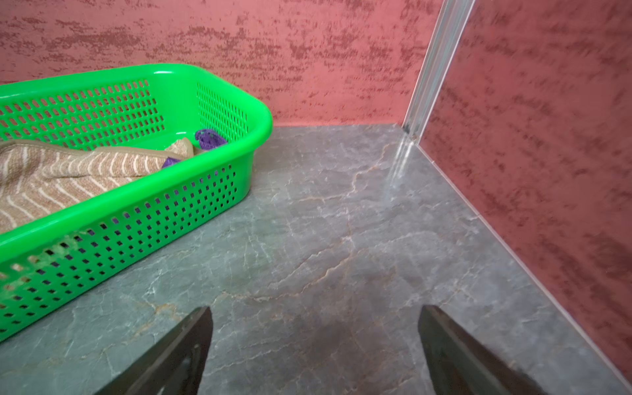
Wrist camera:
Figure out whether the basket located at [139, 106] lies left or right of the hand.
Aligning the TCP with the basket located at [139, 106] requires a shift to the left.
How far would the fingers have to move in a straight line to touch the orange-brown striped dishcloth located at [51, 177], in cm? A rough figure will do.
Measured from the fingertips, the orange-brown striped dishcloth located at [51, 177] is 36 cm away.
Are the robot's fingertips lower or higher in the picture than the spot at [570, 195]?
The robot's fingertips are lower in the picture.
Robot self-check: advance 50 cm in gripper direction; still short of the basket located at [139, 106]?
nope
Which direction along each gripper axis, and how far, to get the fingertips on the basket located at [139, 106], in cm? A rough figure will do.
Measured from the fingertips in gripper coordinates, the basket located at [139, 106] lies 26 cm left, 5 cm up and 29 cm forward.
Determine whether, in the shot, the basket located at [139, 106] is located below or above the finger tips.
In the shot, the basket located at [139, 106] is above the finger tips.
